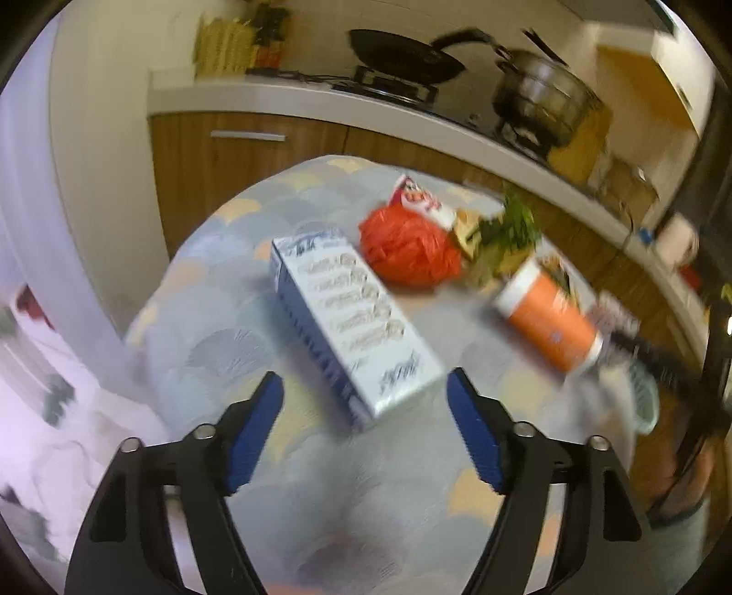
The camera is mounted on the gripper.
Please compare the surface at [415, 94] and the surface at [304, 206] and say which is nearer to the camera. The surface at [304, 206]
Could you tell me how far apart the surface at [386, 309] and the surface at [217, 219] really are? 197 millimetres
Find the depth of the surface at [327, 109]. 376 millimetres
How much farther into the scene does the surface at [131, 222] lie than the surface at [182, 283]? 207 millimetres
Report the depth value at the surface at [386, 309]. 174 millimetres
